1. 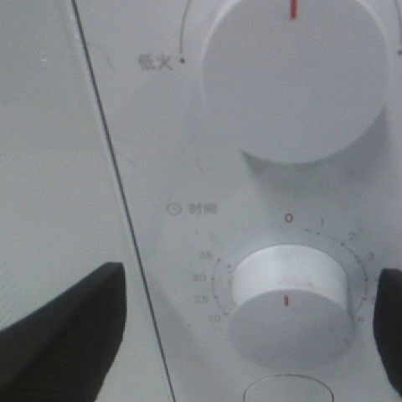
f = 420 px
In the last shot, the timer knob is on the right.
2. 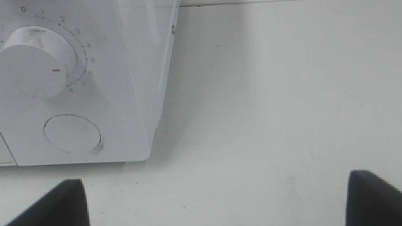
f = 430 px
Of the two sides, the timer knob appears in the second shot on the left.
